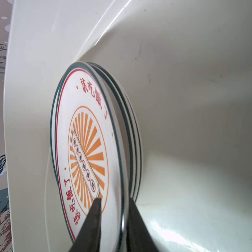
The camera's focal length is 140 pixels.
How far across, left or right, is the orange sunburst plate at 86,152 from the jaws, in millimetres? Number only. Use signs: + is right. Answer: -27
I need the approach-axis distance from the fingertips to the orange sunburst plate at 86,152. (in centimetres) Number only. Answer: 6.4
